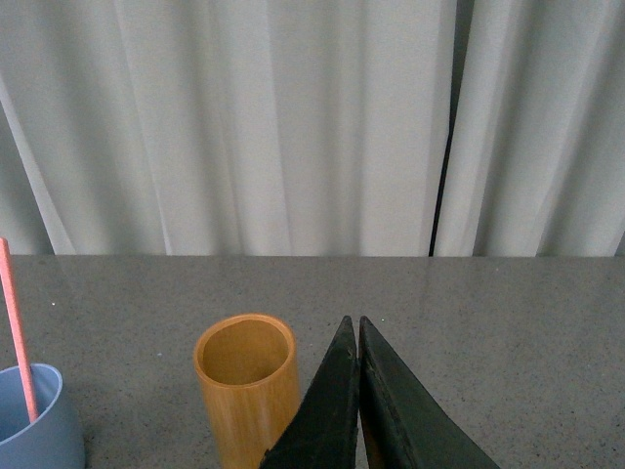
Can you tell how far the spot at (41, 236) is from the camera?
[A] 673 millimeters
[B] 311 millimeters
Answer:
A
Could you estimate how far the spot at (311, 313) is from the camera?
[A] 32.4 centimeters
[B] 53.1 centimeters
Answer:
B
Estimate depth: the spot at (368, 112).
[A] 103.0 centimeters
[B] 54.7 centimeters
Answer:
B
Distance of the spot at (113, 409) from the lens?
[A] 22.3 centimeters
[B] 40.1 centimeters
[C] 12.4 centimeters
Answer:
B
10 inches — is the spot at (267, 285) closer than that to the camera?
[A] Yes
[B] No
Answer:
B
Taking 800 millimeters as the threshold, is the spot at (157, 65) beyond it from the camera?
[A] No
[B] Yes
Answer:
A
